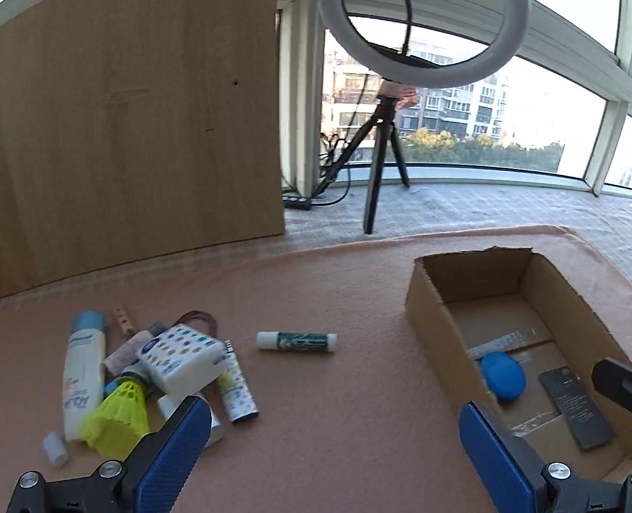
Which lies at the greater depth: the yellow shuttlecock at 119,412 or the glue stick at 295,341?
The glue stick lies farther out.

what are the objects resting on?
a pinkish cloth

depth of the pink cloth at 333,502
It's about 0.178 meters away.

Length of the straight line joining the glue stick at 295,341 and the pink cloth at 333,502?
I get 0.141 meters.

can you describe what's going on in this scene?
two gripper fingers with blue pads reach in from the bottom, over a pink cloth with a pile of small items on the left and an open box on the right. behind them there's a wooden panel, a ring light and a black tripod by a big curved window. buildings and trees can be seen outside.

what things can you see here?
there's a yellow shuttlecock, a white tube with a blue cap, a dotted packet, a green and white tube, a cardboard box with a round blue thing and a dark flat thing in it, a tripod and a ring light.

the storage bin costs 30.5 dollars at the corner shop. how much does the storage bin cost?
it costs 30.5 dollars.

